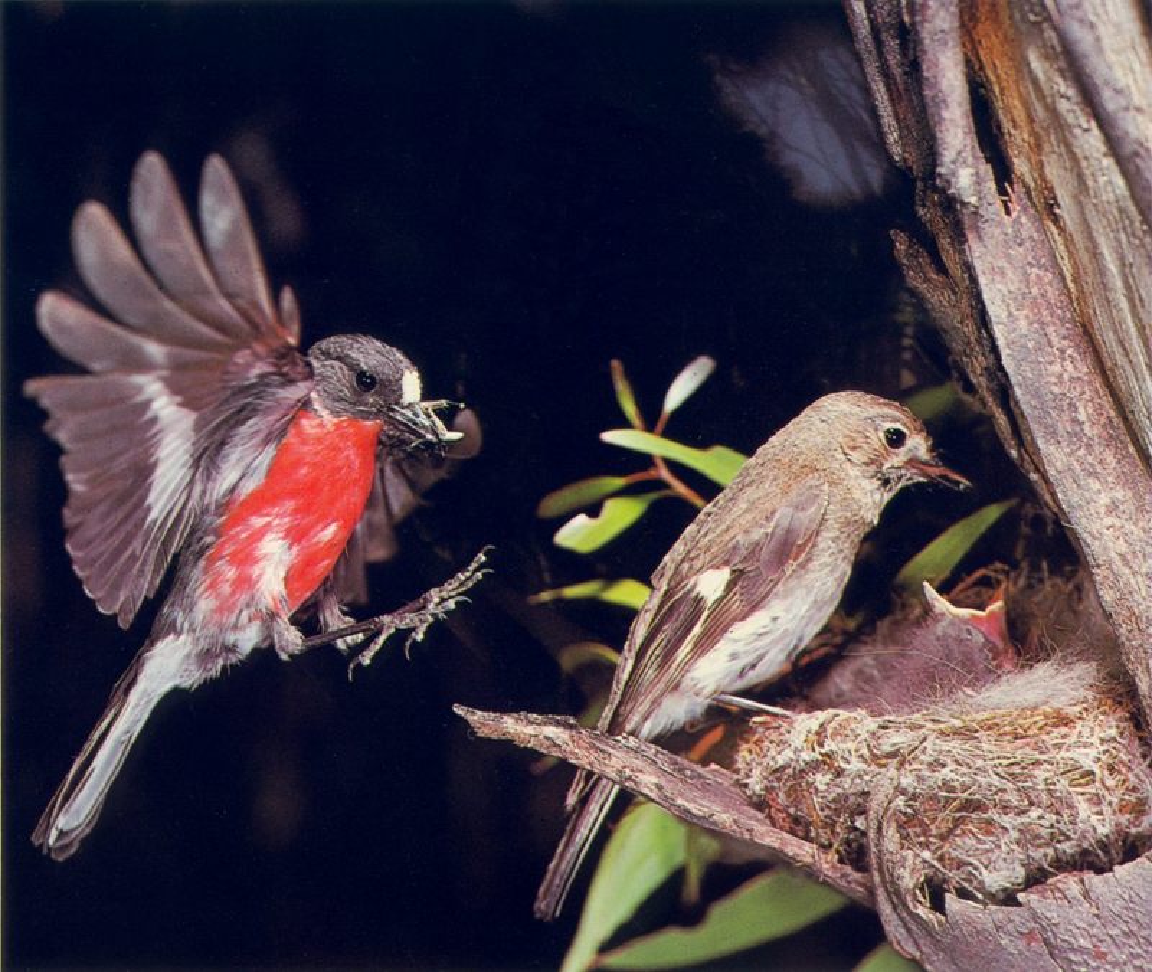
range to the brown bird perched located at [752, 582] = 12.8 inches
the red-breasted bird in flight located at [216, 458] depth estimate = 12.5 inches
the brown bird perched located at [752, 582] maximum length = 4.8 inches
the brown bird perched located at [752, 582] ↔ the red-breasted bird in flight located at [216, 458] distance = 4.2 inches
